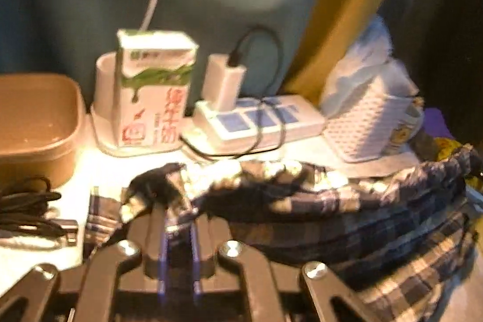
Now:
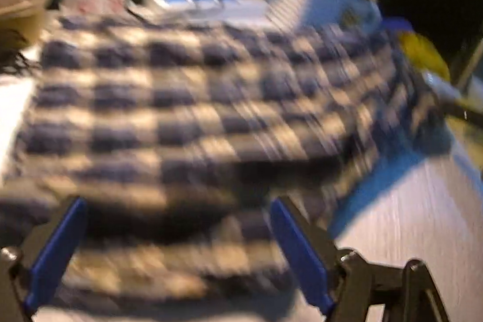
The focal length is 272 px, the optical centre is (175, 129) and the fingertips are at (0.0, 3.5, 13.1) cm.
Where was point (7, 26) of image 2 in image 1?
[31, 170]
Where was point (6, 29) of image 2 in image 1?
[31, 175]
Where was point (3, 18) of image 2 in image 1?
[26, 161]
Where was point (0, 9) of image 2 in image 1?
[22, 147]
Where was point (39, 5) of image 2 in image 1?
[71, 140]
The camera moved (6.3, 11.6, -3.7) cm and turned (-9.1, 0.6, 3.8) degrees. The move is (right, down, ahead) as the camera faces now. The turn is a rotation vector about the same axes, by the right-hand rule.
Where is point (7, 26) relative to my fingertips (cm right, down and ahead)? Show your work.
Same point in image 1: (31, 170)
Lens distortion: too large to triangulate
Estimated depth ≈ 22.9 cm
Right of the camera ≈ -17.7 cm
Down from the camera ≈ -10.8 cm
From the fingertips = (right, down, depth) - fingertips = (-17.7, -10.8, 22.9) - (0.0, 3.5, 13.1) = (-17.7, -14.3, 9.8) cm
Is that point where the fingertips would close? no
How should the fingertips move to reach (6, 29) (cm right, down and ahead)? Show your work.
Same point in image 1: (31, 175)
Lens distortion: too large to triangulate
Estimated depth ≈ 22.9 cm
Right of the camera ≈ -17.6 cm
Down from the camera ≈ -10.4 cm
From the fingertips = (right, down, depth) - fingertips = (-17.6, -10.4, 22.9) - (0.0, 3.5, 13.1) = (-17.6, -13.9, 9.8) cm
Is that point where the fingertips would close? no
